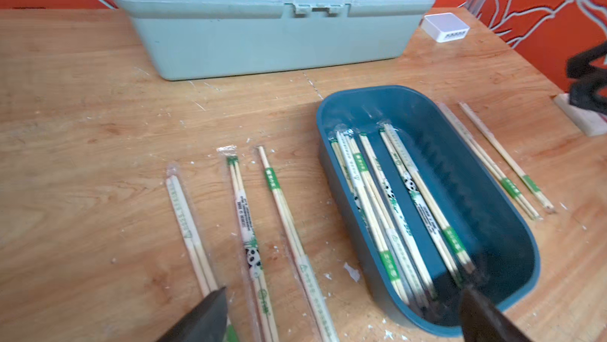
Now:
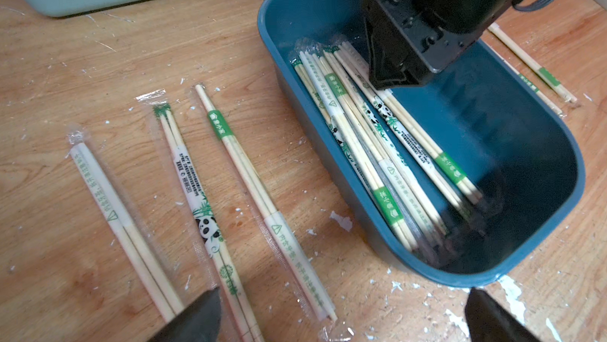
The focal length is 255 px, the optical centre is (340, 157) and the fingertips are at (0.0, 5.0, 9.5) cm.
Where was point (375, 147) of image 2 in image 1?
[385, 217]
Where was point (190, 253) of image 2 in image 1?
[237, 274]
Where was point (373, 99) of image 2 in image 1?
[389, 178]
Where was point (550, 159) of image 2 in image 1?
[518, 251]
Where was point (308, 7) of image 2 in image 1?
[351, 105]
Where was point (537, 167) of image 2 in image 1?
[509, 255]
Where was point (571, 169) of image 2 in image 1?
[530, 258]
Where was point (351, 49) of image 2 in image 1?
[377, 136]
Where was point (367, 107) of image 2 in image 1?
[386, 183]
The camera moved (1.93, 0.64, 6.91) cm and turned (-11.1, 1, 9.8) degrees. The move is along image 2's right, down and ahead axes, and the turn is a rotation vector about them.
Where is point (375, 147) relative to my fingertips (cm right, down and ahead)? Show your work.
Match in image 1: (385, 217)
Lens distortion: small, but non-square pixels can throw off triangulation
Estimated depth ≈ 21.8 cm
Right of the camera = (x - centre x) · depth / focal length = (375 - 340) · 21.8 / 255 = 3.0 cm
Down from the camera = (y - centre y) · depth / focal length = (147 - 157) · 21.8 / 255 = -0.9 cm
From the fingertips = (right, down, depth) - fingertips = (3.0, -0.9, 21.8) - (0.0, 5.0, 9.5) = (3.0, -5.9, 12.3) cm
Would the fingertips close on that exact spot? no
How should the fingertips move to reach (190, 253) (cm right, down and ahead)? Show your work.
Match in image 1: (237, 274)
Lens distortion: small
Without the rotation = (237, 274) rotated by (11.1, -1, -9.8) degrees = (255, 234)
Parallax in x = 255 - 190 = 65 px
Pixels from centre = 255 - 340 = -85 px
Depth = (focal length · move right - pixels from centre · move ahead) / parallax = (255 · 1.93 - (-85) · 6.91) / 65 = (492.15 - (-587.35)) / 65 = 1079.5 / 65 = 16.6 cm
Right of the camera ≈ -9.8 cm
Down from the camera ≈ 5.9 cm
From the fingertips = (right, down, depth) - fingertips = (-9.8, 5.9, 16.6) - (0.0, 5.0, 9.5) = (-9.8, 0.9, 7.1) cm
Would the fingertips close on that exact spot? no
